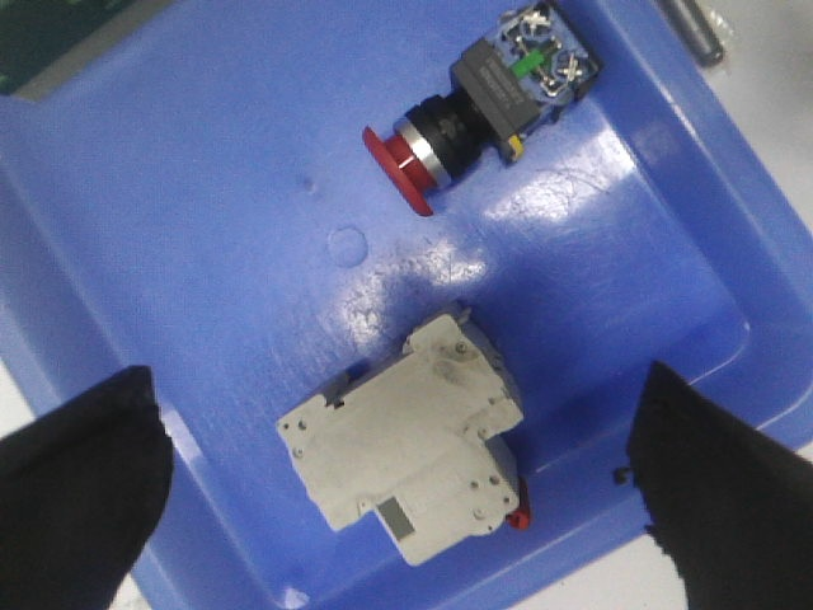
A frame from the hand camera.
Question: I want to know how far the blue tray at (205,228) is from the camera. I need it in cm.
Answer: 25

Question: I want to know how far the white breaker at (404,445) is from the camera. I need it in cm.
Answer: 21

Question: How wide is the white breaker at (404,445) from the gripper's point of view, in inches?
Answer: 3

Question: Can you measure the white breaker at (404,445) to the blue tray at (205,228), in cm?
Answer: 12

